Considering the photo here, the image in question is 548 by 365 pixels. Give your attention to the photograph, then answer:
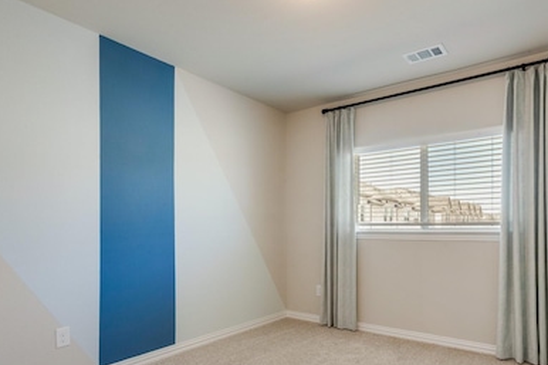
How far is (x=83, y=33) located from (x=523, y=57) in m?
3.26

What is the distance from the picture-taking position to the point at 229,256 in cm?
365

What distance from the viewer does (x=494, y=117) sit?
119 inches

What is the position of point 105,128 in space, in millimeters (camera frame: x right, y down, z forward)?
(-1208, -366, 2859)

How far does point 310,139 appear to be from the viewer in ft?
14.0

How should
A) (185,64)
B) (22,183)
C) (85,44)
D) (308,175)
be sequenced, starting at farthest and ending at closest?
(308,175), (185,64), (85,44), (22,183)

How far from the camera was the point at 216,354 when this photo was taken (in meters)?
2.95

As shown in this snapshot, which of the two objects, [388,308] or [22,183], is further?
[388,308]

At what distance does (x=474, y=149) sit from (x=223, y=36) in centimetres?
224

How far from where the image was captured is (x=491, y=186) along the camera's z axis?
3.02m

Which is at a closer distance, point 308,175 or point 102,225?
point 102,225

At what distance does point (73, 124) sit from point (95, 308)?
1.28 meters

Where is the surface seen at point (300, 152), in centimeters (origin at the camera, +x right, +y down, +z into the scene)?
(32, -31, 433)

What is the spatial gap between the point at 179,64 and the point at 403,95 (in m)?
2.04

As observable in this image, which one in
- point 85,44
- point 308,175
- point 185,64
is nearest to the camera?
point 85,44

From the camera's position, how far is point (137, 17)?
2650 mm

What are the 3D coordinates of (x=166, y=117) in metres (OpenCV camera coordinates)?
(-0.88, -0.52, 3.27)

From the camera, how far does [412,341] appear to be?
3.16m

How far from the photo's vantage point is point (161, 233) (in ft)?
10.2

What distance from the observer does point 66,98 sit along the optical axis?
266 centimetres

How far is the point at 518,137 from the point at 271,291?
2785mm

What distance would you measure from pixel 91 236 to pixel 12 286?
1.83 feet

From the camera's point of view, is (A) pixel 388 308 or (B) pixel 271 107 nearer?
(A) pixel 388 308
